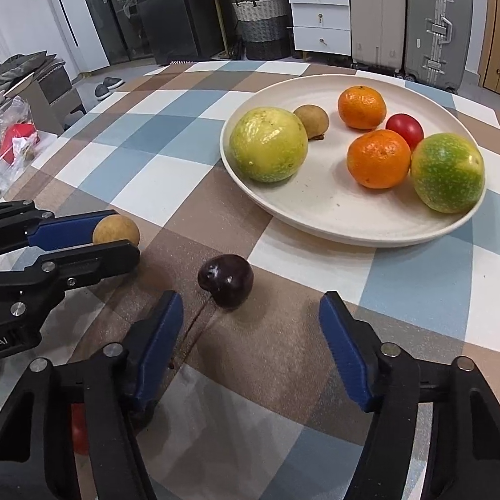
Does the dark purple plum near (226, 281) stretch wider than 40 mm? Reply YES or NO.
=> NO
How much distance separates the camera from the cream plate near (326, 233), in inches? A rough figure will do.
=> Estimated at 5 in.
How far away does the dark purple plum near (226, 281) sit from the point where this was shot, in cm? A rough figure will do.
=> Estimated at 12 cm.
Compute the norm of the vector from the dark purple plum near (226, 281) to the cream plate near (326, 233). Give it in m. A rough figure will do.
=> Roughly 0.05 m in a straight line.
